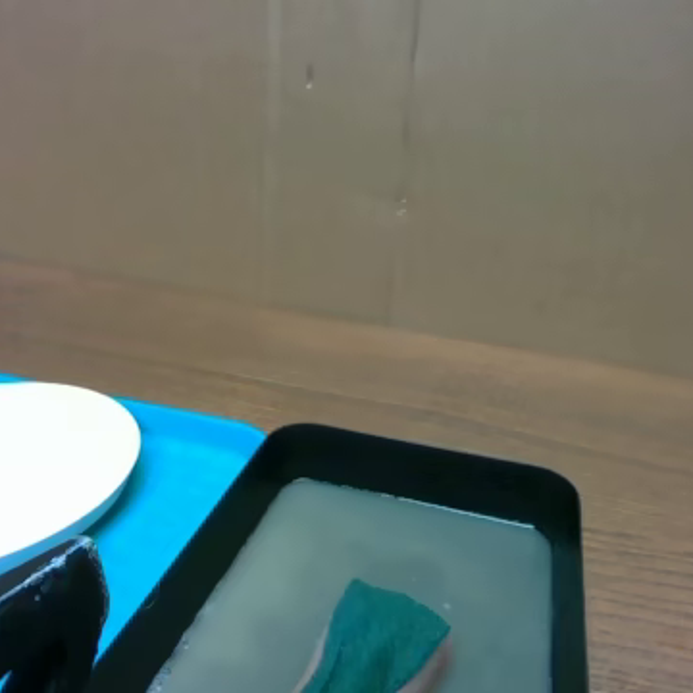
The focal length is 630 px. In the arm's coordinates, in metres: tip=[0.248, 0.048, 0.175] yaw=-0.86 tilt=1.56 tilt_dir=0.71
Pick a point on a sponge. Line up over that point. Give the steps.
Sponge: pixel (376, 636)
Where the gripper would land: below the picture
Error right in the picture ≈ 0.003 m
Error up in the picture ≈ 0.135 m
Picture right, in the arm's axes = (cos(yaw), sin(yaw)) = (cos(-0.86), sin(-0.86)) = (0.652, -0.758)
Picture up, in the arm's axes = (-sin(yaw), cos(yaw)) = (0.758, 0.652)
Move = error right * picture right + error up * picture up = 0.003 * (0.652, -0.758) + 0.135 * (0.758, 0.652) = (0.104, 0.086) m
New position = tip + move = (0.248, 0.048) + (0.104, 0.086) = (0.352, 0.134) m
Distance to move = sqrt(0.104^2 + 0.086^2) = 0.135 m
Already lined up (within 0.02 m)? 0.135 >= 0.02, so no
